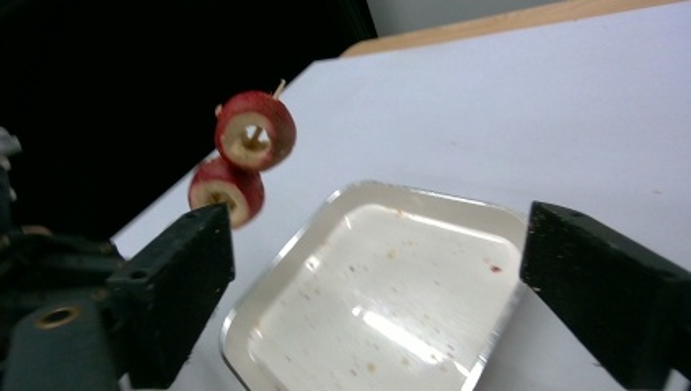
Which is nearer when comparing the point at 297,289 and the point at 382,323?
the point at 382,323

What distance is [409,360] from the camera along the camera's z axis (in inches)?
6.63

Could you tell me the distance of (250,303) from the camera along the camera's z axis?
0.23 meters

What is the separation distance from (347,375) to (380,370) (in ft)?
0.06

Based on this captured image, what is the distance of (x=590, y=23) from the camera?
0.994 ft

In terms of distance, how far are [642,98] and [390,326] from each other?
208 millimetres

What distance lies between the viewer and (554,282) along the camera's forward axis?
78mm

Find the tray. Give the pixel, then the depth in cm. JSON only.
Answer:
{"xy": [455, 212], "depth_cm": 21.0}

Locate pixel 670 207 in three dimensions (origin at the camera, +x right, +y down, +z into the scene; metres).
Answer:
(0.152, 0.006, 0.164)

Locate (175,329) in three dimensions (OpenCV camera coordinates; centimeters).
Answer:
(-3.4, 2.7, 7.0)

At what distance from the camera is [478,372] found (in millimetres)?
143

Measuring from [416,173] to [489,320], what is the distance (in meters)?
0.13

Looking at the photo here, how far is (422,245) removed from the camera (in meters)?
0.21

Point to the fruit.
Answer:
[255, 129]

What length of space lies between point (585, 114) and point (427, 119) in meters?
0.12

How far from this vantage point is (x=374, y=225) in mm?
249

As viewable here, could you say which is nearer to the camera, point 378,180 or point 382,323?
point 382,323

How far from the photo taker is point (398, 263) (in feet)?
0.70

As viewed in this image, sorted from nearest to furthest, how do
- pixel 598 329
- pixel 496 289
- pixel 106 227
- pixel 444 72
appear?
pixel 598 329, pixel 496 289, pixel 444 72, pixel 106 227
